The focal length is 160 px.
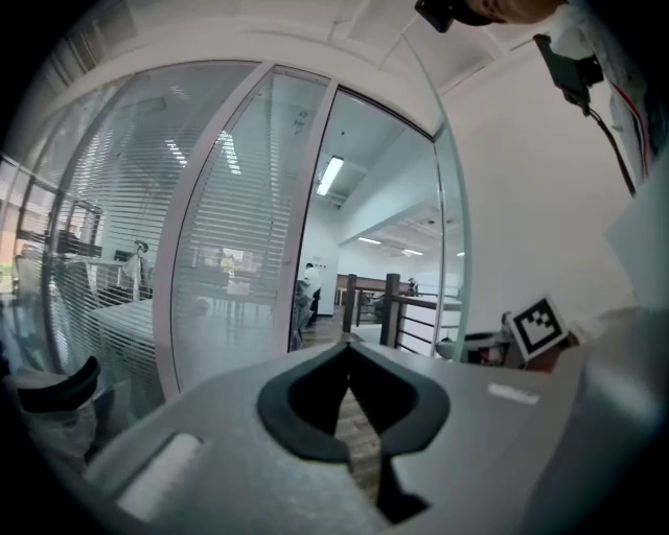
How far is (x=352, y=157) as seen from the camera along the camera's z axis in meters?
2.656

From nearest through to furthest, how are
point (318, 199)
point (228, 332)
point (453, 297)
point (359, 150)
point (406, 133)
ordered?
point (228, 332)
point (453, 297)
point (406, 133)
point (359, 150)
point (318, 199)

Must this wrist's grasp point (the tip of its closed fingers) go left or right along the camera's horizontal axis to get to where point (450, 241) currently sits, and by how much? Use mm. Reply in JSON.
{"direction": "right", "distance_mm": 662}

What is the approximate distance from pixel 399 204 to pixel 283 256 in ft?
6.525

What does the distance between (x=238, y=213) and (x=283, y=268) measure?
0.792 feet

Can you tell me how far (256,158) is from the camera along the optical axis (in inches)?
18.83

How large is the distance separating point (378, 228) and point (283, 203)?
91.48 inches

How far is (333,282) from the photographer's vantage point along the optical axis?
156.46 inches

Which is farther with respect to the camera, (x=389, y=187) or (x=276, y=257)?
(x=389, y=187)

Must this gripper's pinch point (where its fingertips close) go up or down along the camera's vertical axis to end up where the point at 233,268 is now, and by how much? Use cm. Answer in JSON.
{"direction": "up", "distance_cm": 4.5}

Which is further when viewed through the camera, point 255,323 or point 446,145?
point 446,145

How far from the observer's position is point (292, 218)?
20.35 inches

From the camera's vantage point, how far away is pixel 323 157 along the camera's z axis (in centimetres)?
270.3

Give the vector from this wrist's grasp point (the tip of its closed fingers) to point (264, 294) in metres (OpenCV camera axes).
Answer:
(-0.250, 0.041, 0.374)

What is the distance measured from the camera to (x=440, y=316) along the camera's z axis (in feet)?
2.589

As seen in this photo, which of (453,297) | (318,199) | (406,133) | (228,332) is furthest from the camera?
(318,199)

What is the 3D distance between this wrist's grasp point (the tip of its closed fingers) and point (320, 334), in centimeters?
281.3

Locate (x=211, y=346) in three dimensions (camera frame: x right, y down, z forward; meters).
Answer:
(-0.420, 0.268, 0.402)

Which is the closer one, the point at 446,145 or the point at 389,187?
the point at 446,145

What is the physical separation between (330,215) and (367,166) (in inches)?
63.55

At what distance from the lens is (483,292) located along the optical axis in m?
0.717

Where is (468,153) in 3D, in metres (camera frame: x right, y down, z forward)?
(0.915, -0.794, 0.773)

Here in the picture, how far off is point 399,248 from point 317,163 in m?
3.995

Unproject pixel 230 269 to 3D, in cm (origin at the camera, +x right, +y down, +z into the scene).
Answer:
(-34.8, 1.2, 44.8)

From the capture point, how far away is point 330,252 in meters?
4.006

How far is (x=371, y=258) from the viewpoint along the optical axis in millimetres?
4104

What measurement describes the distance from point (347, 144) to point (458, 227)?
2516 millimetres
